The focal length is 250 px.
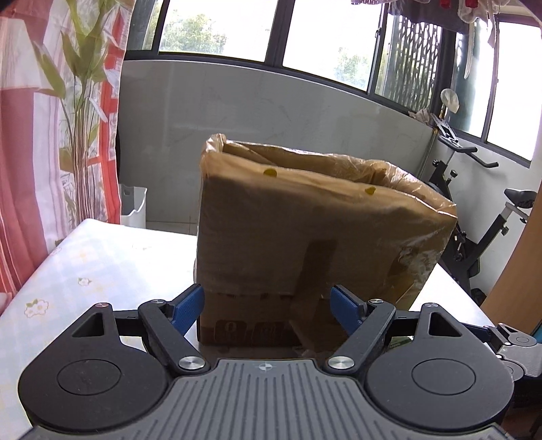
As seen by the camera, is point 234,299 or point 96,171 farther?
point 96,171

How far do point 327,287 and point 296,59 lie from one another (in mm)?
1578

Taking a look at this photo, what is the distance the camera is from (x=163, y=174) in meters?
1.378

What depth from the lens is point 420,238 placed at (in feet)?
0.800

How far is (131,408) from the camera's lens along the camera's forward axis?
0.040 meters

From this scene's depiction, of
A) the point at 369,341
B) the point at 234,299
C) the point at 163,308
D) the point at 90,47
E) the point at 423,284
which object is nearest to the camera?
the point at 369,341

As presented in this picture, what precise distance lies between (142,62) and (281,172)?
137.0 centimetres

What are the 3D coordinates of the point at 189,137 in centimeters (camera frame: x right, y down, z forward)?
(-42.7, -51.0, 131.2)

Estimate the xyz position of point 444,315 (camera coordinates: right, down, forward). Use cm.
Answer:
(6.9, 3.3, 7.5)

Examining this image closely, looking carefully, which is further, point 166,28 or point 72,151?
point 166,28

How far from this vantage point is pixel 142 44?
1083mm

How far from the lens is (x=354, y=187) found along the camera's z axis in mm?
208

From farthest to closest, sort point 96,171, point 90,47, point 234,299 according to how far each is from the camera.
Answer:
1. point 96,171
2. point 90,47
3. point 234,299

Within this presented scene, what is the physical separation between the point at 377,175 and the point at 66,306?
1.773 feet

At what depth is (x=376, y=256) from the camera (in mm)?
246

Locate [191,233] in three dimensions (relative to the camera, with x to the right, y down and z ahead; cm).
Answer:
(-44.8, 2.8, 149.7)

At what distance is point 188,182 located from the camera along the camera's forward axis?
4.728 feet

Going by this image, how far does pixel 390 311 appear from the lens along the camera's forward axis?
0.088 m

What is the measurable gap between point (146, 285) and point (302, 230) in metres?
0.271

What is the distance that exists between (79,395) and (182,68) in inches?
57.40

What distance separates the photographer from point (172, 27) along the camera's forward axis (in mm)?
1066

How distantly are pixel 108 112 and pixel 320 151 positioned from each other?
1.269m

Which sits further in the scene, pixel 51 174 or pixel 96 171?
pixel 96 171
